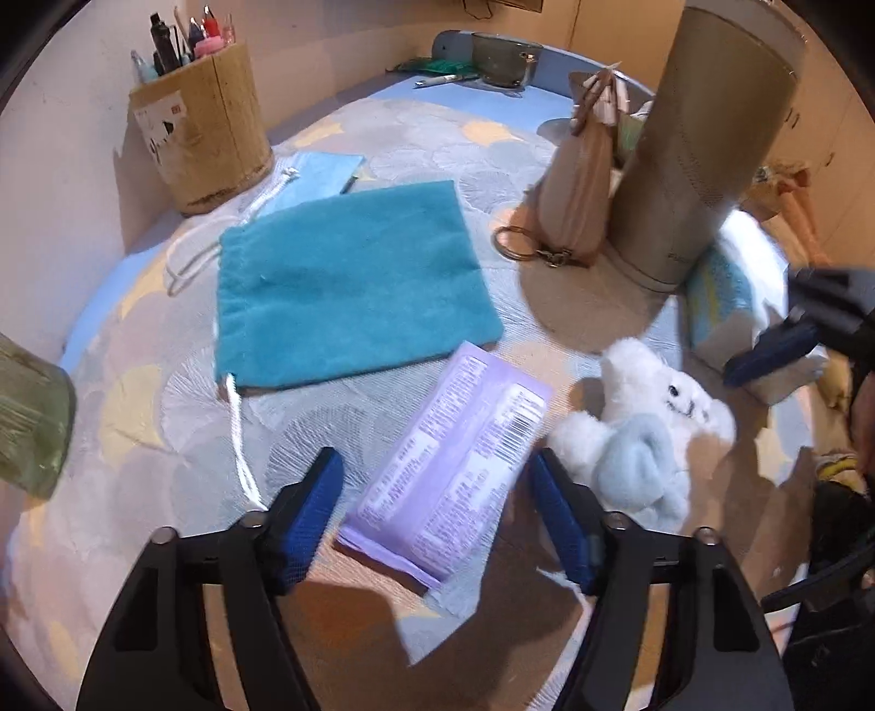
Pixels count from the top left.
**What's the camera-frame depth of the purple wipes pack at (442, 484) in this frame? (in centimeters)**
It's roughly 10.1 cm from the lens.

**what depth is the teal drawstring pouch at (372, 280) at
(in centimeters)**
That's 14.7 cm.

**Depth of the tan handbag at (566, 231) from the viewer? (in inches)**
Approximately 5.8 in.

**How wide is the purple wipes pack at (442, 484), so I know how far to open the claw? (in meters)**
Maybe 0.040 m.

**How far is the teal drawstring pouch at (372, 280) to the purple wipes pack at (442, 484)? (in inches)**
About 3.7 in apart.

